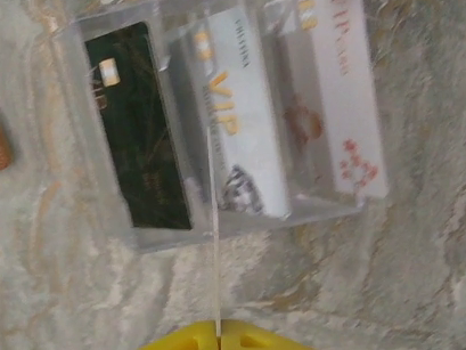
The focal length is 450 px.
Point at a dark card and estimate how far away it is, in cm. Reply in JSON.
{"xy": [127, 92], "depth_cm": 19.4}
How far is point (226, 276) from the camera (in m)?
0.25
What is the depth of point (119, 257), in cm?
24.2
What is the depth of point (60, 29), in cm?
21.6
